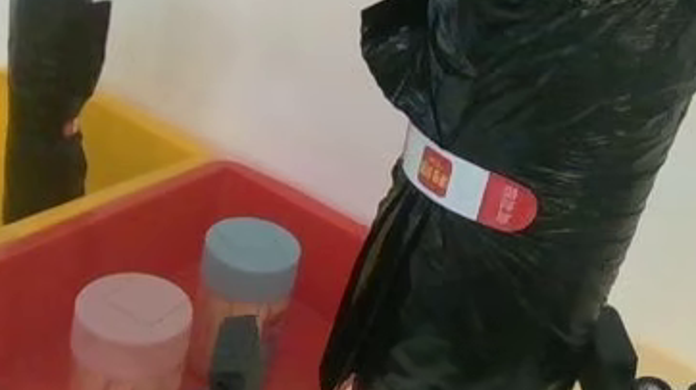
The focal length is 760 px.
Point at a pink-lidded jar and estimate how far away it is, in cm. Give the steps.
Position in the image: (133, 316)
Edge pixels: (72, 373), (181, 377)
Apparent span = sqrt((181 - 72)^2 + (377 - 373)^2) = 109 px
True span: about 4.5 cm
Depth = focal length * true span / apparent span = 760 * 4.5 / 109 = 31.4 cm
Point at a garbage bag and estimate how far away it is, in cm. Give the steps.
Position in the image: (60, 27)
Edge pixels: (8, 96), (87, 99)
Apparent span = sqrt((87 - 8)^2 + (99 - 96)^2) = 79 px
True span: about 4.5 cm
Depth = focal length * true span / apparent span = 760 * 4.5 / 79 = 43.3 cm
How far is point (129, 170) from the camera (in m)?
0.525
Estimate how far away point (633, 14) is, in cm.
11.5
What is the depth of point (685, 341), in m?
0.413
